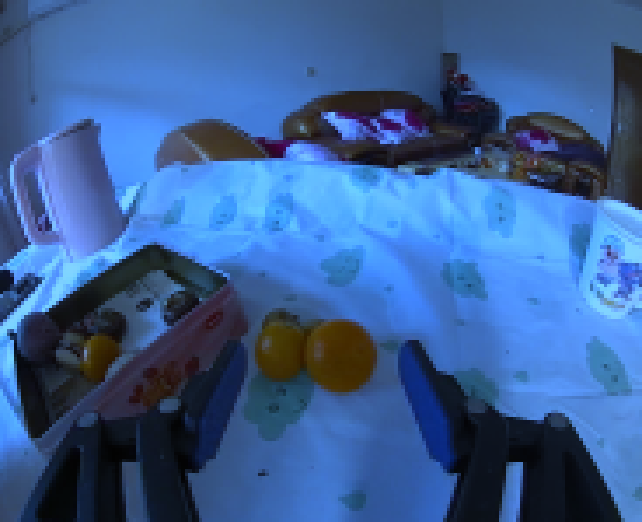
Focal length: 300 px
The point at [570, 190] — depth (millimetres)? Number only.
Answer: 2115
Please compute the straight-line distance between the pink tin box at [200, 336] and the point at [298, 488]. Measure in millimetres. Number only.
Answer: 122
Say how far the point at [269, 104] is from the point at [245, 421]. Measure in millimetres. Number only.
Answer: 2825
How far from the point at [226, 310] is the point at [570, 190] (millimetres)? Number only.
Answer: 3220
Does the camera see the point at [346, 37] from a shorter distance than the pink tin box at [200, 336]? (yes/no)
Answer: no
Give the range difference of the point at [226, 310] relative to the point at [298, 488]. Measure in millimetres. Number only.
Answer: 84
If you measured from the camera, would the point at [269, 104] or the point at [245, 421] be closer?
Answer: point at [245, 421]
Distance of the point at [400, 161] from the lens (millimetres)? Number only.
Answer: 2347
